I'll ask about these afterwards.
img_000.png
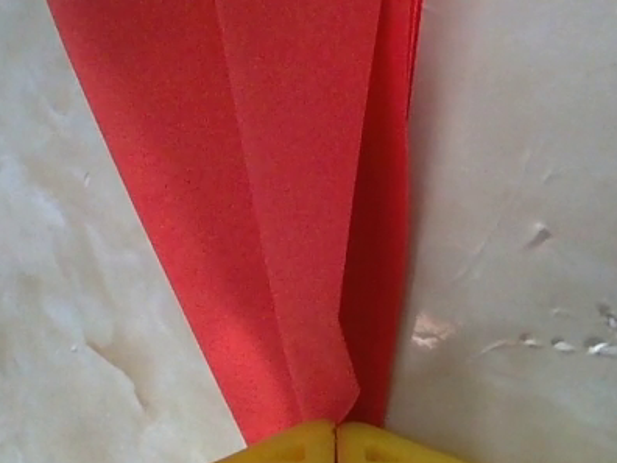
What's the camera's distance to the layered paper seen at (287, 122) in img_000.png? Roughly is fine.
roughly 93 millimetres
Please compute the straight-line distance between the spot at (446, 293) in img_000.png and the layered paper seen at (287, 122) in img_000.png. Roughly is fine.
roughly 35 millimetres
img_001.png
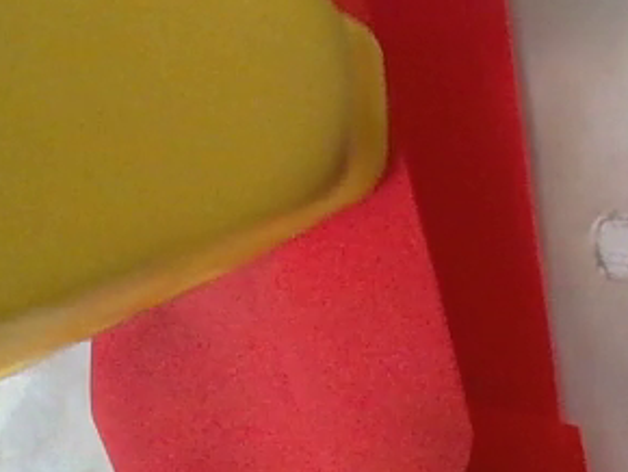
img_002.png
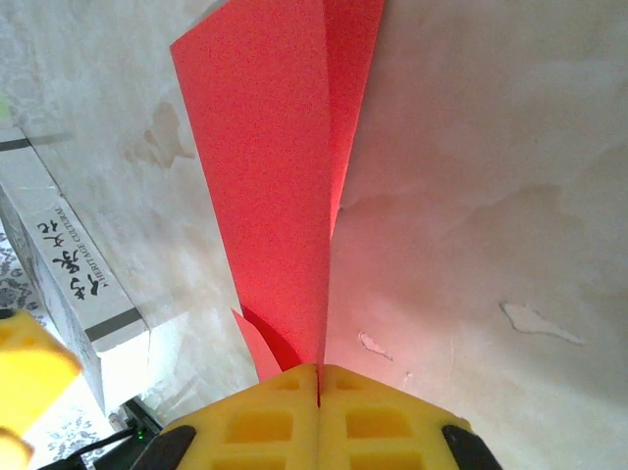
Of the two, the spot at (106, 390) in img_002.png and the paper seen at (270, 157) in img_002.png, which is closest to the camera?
the paper seen at (270, 157) in img_002.png
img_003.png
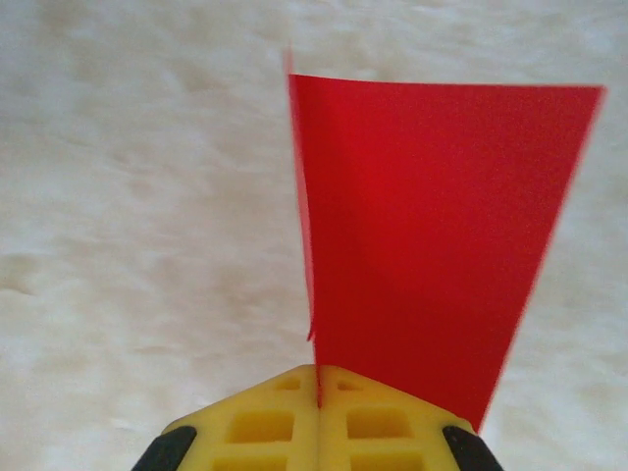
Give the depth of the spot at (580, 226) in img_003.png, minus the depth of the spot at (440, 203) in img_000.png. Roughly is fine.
226 millimetres
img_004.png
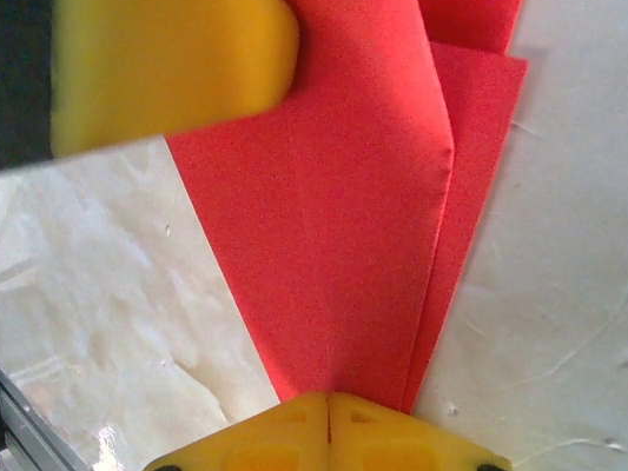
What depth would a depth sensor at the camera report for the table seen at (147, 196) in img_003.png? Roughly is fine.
roughly 285 millimetres
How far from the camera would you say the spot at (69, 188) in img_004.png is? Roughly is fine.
roughly 150 millimetres
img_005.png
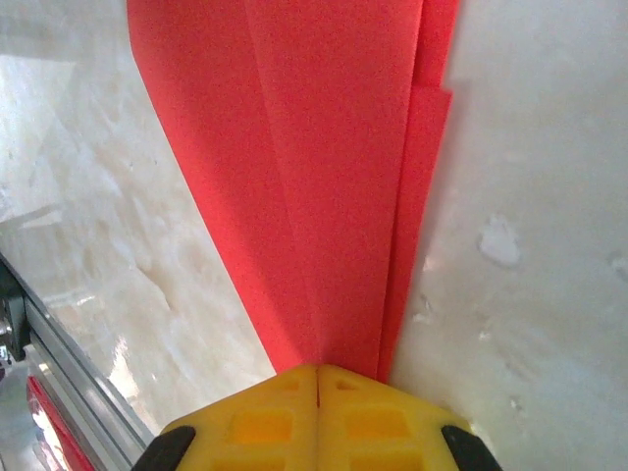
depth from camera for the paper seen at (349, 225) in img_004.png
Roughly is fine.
roughly 81 millimetres
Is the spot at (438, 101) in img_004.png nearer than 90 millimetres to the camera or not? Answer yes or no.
yes
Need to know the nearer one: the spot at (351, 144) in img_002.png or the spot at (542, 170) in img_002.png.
the spot at (542, 170) in img_002.png
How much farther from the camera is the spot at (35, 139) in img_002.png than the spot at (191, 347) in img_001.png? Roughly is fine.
230 millimetres
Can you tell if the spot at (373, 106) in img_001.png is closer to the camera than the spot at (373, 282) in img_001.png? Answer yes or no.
yes
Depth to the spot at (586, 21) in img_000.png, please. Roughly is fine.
roughly 66 millimetres
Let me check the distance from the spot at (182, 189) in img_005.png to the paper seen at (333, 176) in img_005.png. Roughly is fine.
roughly 59 millimetres
